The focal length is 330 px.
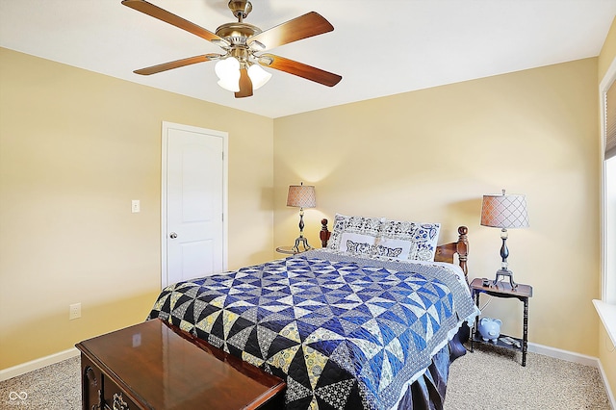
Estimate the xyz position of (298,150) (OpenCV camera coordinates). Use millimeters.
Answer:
(-121, -719, 4309)

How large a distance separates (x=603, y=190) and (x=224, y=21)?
2.84 metres

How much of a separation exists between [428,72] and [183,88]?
233cm

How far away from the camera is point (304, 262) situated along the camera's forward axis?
2.84 meters

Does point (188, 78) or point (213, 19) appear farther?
point (188, 78)

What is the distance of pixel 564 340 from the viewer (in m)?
2.62

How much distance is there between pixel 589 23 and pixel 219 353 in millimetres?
2889

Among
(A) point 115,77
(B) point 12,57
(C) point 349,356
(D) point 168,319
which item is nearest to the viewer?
(C) point 349,356

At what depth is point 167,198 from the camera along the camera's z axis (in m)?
3.37

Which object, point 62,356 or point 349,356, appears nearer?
point 349,356

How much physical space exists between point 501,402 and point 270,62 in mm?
2547

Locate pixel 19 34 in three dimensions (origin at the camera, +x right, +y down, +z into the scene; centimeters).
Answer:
(-193, -114, 218)

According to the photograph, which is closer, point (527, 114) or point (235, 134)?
point (527, 114)

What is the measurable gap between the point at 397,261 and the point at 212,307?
1674 mm

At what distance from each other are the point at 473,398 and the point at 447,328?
1.60ft

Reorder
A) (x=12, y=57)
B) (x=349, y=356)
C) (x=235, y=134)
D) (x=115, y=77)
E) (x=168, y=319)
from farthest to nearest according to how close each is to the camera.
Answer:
(x=235, y=134), (x=115, y=77), (x=12, y=57), (x=168, y=319), (x=349, y=356)

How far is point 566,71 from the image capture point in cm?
259

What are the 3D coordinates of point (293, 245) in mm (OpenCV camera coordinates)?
(-198, 544, 4332)

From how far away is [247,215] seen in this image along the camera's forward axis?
13.9 feet

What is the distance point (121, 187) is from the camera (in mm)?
3025

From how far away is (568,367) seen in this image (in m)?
2.50

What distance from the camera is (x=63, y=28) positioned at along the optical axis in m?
2.10

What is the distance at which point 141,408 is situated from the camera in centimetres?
118
